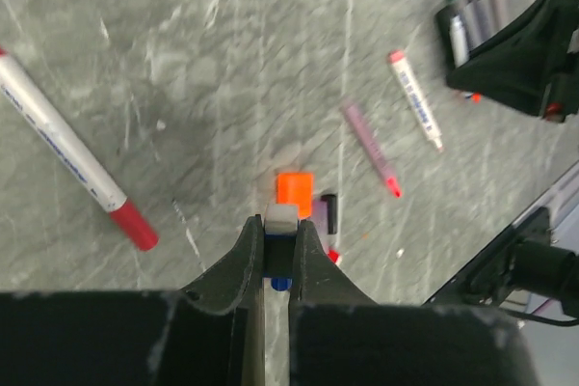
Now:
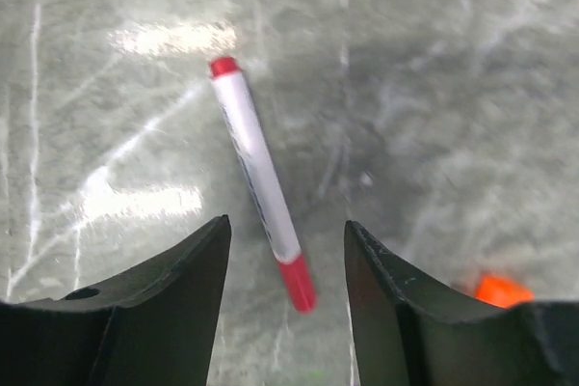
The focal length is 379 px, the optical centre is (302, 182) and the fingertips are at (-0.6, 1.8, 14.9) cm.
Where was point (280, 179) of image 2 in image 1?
[85, 143]
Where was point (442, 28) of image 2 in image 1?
out of view
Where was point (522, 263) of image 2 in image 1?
[298, 156]
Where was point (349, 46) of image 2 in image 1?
[104, 21]
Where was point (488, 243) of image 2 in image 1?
[270, 149]
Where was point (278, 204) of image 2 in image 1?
[91, 161]
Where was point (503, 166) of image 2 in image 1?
[256, 89]
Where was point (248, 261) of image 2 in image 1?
[83, 227]
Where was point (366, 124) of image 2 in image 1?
[144, 81]
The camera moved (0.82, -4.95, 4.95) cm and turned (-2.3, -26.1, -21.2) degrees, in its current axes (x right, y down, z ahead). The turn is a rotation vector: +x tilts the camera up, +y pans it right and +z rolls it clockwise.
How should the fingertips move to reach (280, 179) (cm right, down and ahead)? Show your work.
In image 1: (85, 143)
Lens distortion: small
Without the rotation = (85, 143) rotated by (2.3, 26.1, 21.2) degrees = (300, 96)
Shift in y = 96 - 179 = -83 px
Pixels from centre = 96 - 182 = -86 px
Depth = (focal length · move down - pixels from centre · move ahead) / shift = (379 · (-4.95) - (-86) · 4.95) / (-83) = (-1876.05 - (-425.7)) / (-83) = -1450.35 / (-83) = 17.5 cm
Right of the camera = (x - centre x) · depth / focal length = (280 - 302) · 17.5 / 379 = -1.0 cm
Down from the camera = (y - centre y) · depth / focal length = (179 - 182) · 17.5 / 379 = -0.1 cm
Offset = (right, down, depth) - fingertips = (-1.0, -0.1, 17.5) - (-0.6, 1.8, 14.9) = (-0.4, -1.9, 2.6) cm
Between the fingers? no
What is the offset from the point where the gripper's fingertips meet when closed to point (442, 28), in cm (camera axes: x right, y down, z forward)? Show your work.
In image 1: out of view, so can't triangulate
Depth ≈ 16.2 cm
Right of the camera ≈ 6.1 cm
Down from the camera ≈ -6.7 cm
Offset = (right, down, depth) - fingertips = (6.1, -6.7, 16.2) - (-0.6, 1.8, 14.9) = (6.7, -8.5, 1.3) cm
Between the fingers? no
